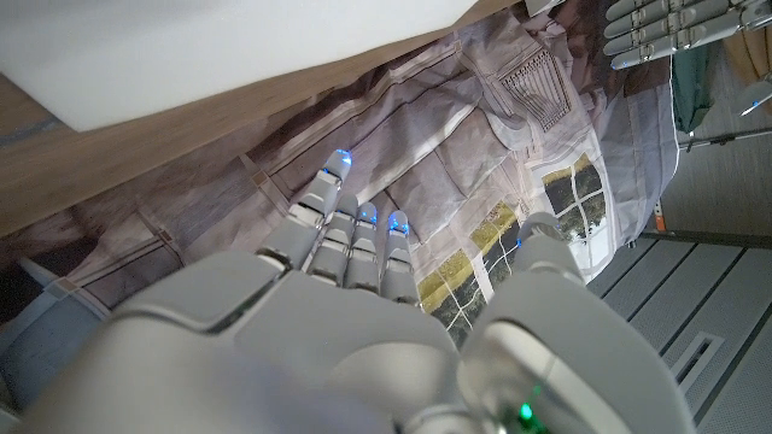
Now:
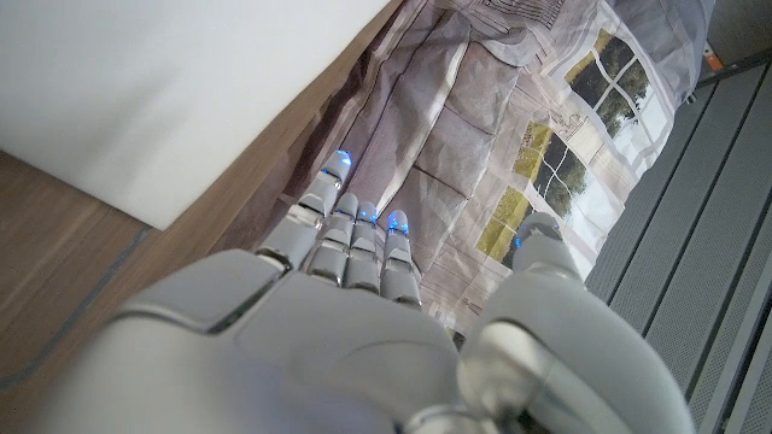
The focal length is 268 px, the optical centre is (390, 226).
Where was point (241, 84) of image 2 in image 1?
[228, 33]
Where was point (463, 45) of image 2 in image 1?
[470, 107]
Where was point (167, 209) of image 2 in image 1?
[90, 112]
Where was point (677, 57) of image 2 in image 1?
[632, 205]
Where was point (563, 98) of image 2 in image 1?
[535, 194]
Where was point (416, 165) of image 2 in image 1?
[387, 191]
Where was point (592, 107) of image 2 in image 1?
[555, 214]
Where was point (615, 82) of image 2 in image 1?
[580, 202]
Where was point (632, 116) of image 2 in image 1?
[583, 237]
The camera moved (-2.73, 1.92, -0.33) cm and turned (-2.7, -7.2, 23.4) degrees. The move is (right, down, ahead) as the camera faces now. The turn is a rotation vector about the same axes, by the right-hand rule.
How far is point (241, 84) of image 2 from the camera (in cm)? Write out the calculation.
In image 1: (228, 33)
Lens distortion: small, but non-square pixels can throw off triangulation
Estimated depth ≈ 26.2 cm
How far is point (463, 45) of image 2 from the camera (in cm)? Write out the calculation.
In image 1: (470, 107)
Lens distortion: small, but non-square pixels can throw off triangulation
Estimated depth ≈ 65.5 cm
